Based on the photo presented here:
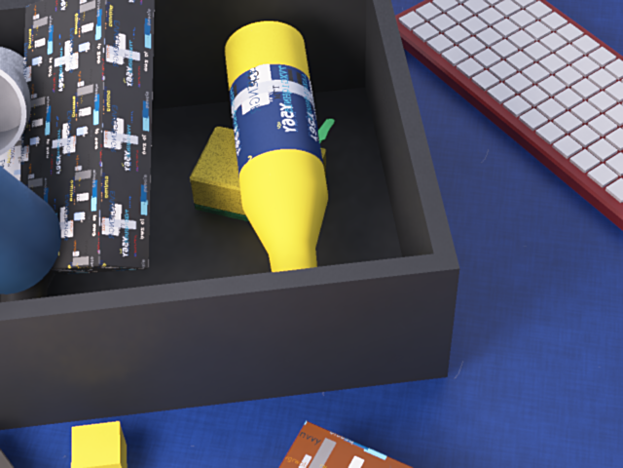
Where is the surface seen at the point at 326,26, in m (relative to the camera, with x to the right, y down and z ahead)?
(0.012, -0.163, 0.909)

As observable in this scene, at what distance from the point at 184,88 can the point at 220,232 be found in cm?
14.2

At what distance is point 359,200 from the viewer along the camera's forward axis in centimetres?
88.4

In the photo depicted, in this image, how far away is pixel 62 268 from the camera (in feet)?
2.460

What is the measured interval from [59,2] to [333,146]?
25.2 centimetres

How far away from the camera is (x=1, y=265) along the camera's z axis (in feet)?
2.307

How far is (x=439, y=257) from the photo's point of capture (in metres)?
0.698

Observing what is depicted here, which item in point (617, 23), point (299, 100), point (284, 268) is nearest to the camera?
point (284, 268)

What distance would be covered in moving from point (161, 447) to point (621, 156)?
0.412 m

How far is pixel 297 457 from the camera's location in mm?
704

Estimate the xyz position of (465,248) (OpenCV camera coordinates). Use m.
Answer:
(0.114, 0.010, 0.855)

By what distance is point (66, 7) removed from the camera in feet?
2.518

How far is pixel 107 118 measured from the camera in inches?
28.85

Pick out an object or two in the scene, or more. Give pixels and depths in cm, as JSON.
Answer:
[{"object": "bottle", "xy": [276, 141], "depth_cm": 79.2}]

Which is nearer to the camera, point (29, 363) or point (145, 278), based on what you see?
point (29, 363)

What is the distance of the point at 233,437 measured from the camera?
0.760 metres

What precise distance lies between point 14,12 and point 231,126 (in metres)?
0.191

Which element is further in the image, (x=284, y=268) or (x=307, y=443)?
(x=284, y=268)
